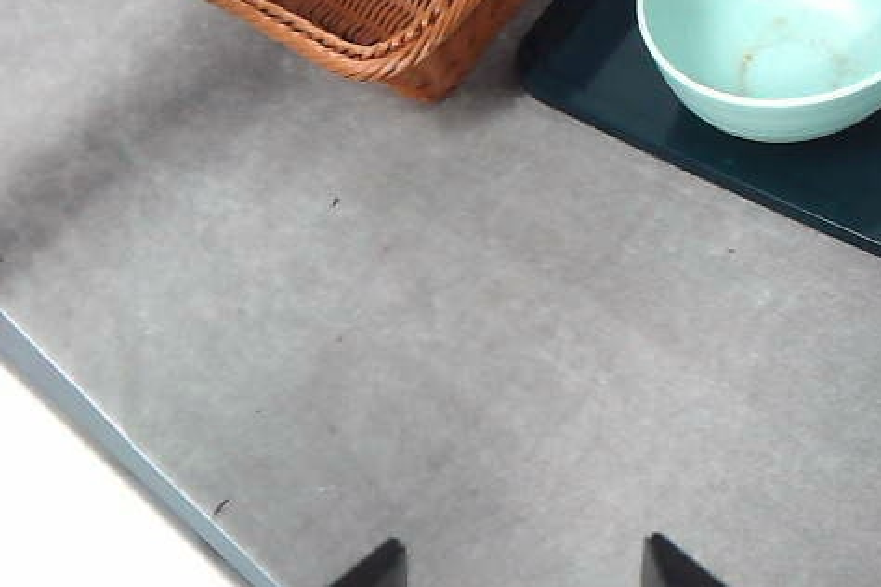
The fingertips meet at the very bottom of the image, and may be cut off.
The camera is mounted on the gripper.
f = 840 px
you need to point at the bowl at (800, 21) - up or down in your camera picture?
up

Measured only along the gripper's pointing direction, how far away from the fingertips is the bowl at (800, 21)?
30.3cm

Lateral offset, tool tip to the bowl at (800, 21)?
right 12.5cm

